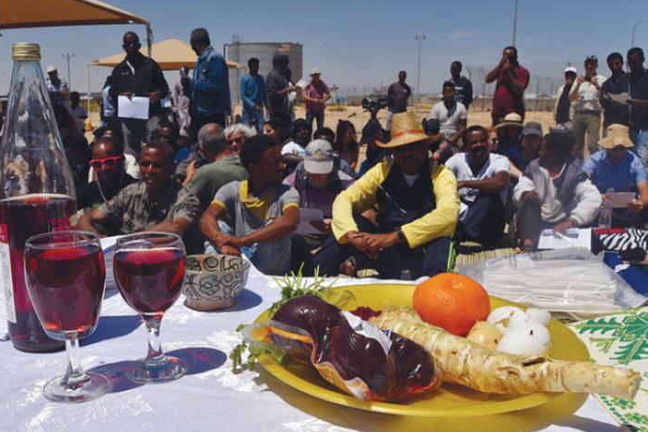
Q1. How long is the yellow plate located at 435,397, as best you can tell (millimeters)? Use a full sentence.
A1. Taking its longest dimension, the yellow plate located at 435,397 measures about 279 millimeters.

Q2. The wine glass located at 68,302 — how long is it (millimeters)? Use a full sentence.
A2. Taking its longest dimension, the wine glass located at 68,302 measures about 141 millimeters.

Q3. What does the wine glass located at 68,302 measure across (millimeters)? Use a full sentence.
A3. The wine glass located at 68,302 is roughly 55 millimeters across.

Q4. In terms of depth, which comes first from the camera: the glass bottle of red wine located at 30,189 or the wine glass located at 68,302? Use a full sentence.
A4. Depth-wise, of the glass bottle of red wine located at 30,189 and the wine glass located at 68,302, the nearer is the wine glass.

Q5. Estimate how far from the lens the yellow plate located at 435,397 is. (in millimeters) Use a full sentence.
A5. Seen from the camera, the yellow plate located at 435,397 lies at a depth of 702 millimeters.

